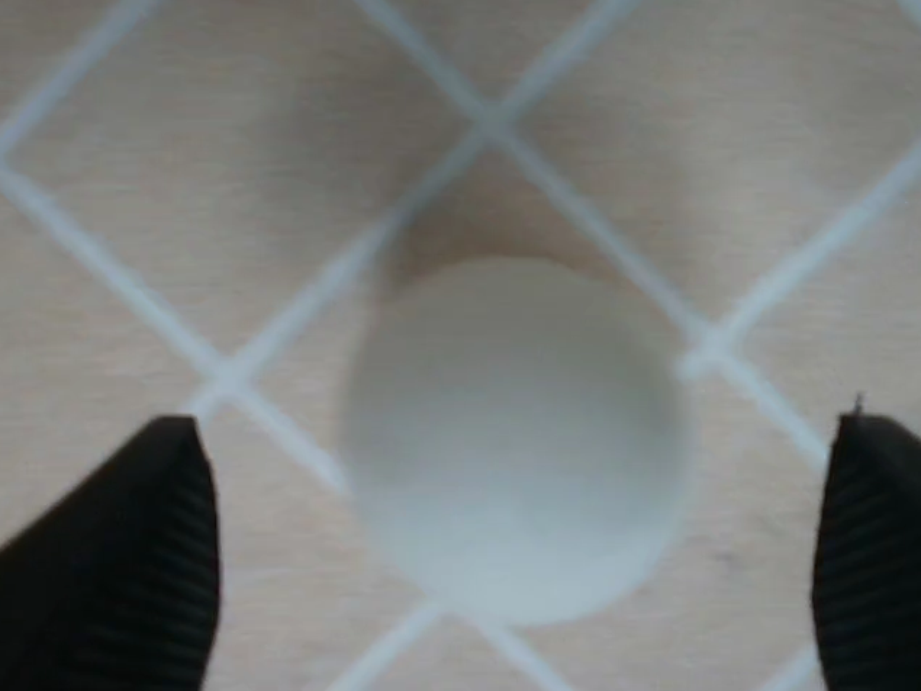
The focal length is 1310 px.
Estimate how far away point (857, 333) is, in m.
0.162
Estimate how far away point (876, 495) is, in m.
0.102
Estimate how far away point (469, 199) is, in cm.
15.8
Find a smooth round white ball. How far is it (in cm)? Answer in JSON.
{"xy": [517, 434], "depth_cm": 13.0}
